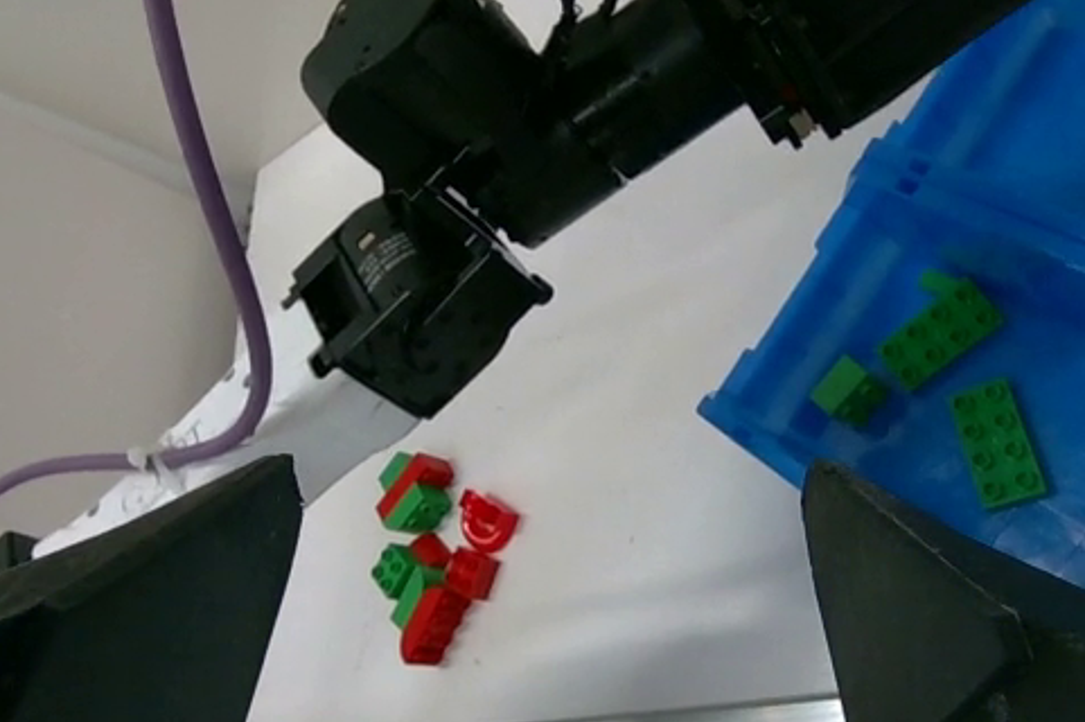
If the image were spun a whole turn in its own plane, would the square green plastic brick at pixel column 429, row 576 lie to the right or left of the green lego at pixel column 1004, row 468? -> left
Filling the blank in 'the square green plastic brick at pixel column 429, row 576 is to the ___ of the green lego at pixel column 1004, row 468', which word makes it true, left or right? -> left
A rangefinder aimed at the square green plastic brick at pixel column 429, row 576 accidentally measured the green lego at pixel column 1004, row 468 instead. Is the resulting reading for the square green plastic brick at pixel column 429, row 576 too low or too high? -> too low
